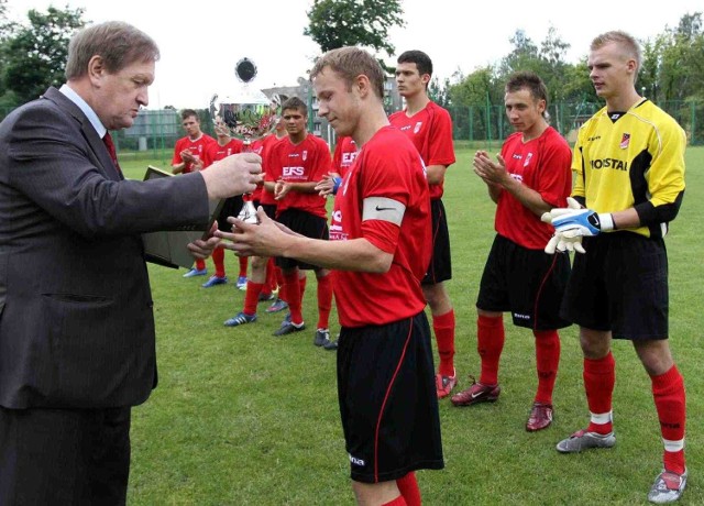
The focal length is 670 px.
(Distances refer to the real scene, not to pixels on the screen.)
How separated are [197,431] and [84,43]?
301cm

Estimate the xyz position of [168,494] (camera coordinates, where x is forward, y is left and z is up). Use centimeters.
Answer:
(381, 104, -137)

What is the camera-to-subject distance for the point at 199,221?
2.25m

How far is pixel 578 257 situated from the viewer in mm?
4027

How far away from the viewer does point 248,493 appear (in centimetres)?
378

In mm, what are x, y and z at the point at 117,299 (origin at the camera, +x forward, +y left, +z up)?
(2367, 829, -165)

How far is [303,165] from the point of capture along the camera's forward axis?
7059 mm

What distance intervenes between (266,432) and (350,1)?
164 ft

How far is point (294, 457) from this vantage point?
420 centimetres

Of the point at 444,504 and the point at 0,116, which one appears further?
the point at 0,116

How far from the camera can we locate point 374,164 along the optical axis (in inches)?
99.3

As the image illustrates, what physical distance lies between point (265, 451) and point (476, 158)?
7.58 feet

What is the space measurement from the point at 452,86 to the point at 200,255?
77205 millimetres

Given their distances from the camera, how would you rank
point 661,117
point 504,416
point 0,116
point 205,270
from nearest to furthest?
point 661,117
point 504,416
point 205,270
point 0,116

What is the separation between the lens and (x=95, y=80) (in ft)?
7.58

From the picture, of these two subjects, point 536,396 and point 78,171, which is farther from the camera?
point 536,396

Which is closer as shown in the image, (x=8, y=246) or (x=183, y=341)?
(x=8, y=246)

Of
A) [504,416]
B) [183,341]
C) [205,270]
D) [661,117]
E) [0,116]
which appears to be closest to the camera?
[661,117]

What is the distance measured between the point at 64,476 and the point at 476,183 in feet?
65.4

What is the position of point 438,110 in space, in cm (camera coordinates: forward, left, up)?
(532, -68, 113)

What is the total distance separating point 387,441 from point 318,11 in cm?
5146

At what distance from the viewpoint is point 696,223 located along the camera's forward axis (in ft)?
39.9

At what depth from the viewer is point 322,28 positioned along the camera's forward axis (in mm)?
50844
